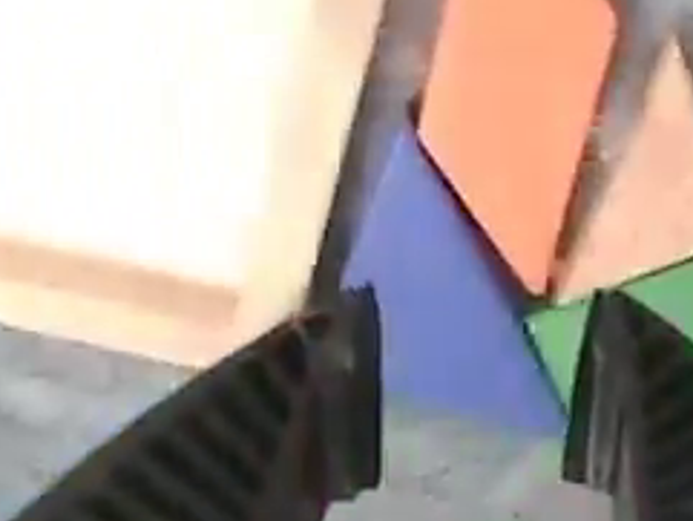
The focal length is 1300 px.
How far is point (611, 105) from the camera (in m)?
0.205
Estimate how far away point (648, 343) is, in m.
0.119
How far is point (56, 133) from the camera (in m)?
0.205
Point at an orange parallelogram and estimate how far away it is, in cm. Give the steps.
Pixel: (519, 56)
Endpoints: (438, 40), (609, 79)
Size in the image = √((609 - 438)² + (79 - 40)²) = 175 px
True size ≈ 2.6 cm
Distance = focal length · true size / size in the image = 1300 · 2.6 / 175 = 19.3 cm
